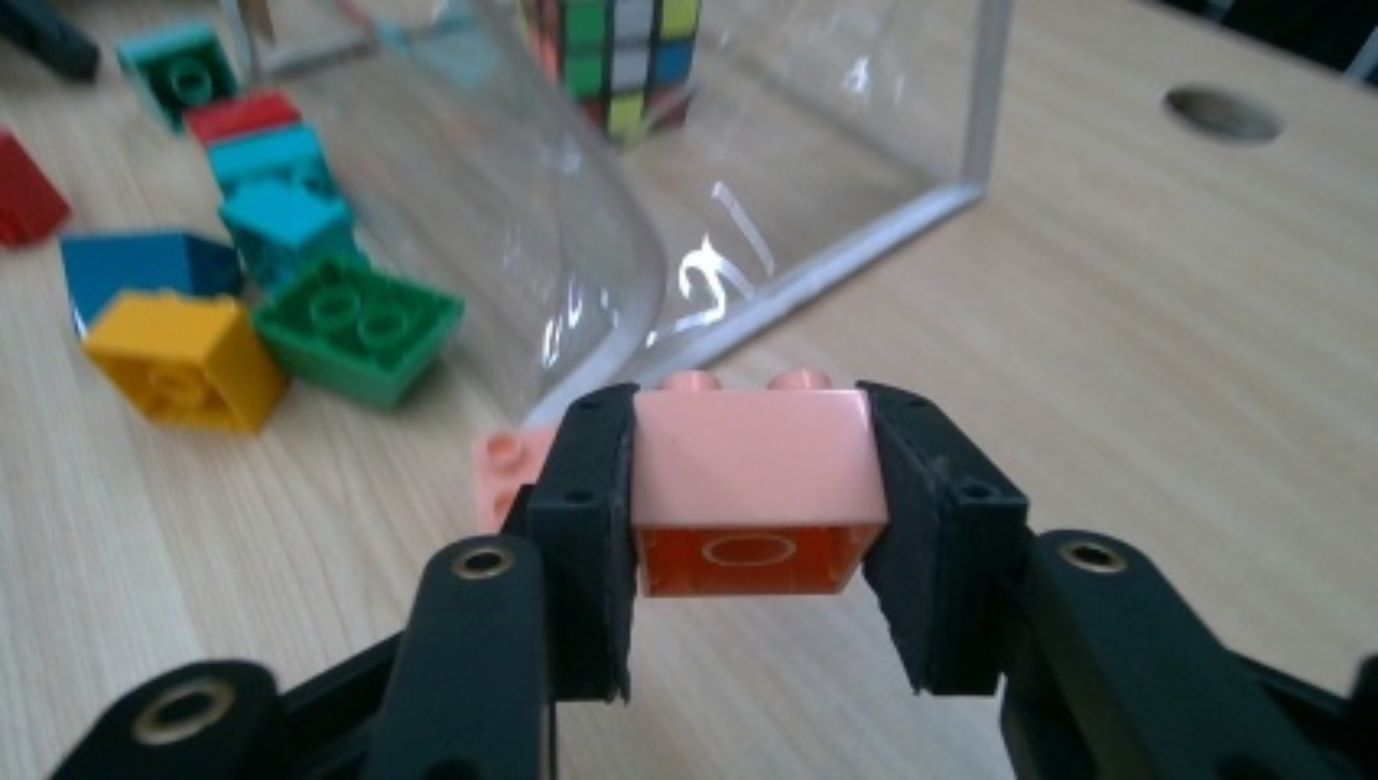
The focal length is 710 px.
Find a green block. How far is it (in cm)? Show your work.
Location: (355, 326)
Opposite edges: (329, 389), (375, 271)
Size in the image = √((375 - 329)² + (389 - 271)²) = 127 px
True size ≈ 3.5 cm
Depth = focal length × true size / size in the image = 710 × 3.5 / 127 = 19.6 cm
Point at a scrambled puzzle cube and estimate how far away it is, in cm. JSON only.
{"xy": [615, 43], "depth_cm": 25.5}
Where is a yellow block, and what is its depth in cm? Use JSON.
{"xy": [173, 346], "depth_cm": 17.0}
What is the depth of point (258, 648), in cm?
15.7
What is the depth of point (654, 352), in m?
0.213
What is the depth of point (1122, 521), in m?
0.187
